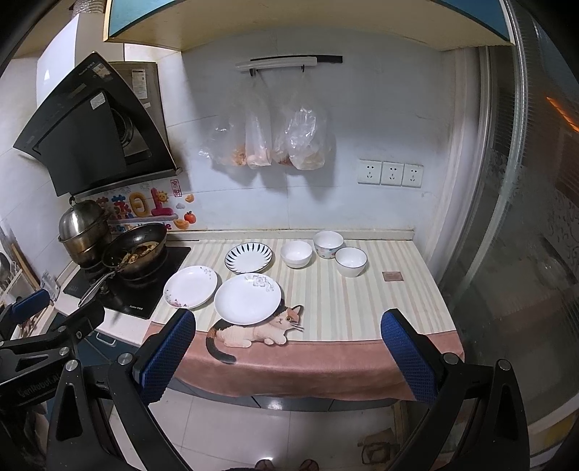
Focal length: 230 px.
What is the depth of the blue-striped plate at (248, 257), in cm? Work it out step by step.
Real size ≈ 19.1 cm
Edge pixels: (224, 260), (273, 255)
Size in pixels = √((273 − 224)² + (260 − 255)²) = 49 px
Distance from the camera = focal length × real size ÷ size in pixels = 230 × 19.1 ÷ 49 = 89.7 cm
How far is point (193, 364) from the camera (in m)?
0.548
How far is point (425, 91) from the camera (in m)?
0.537
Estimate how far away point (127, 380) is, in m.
0.057
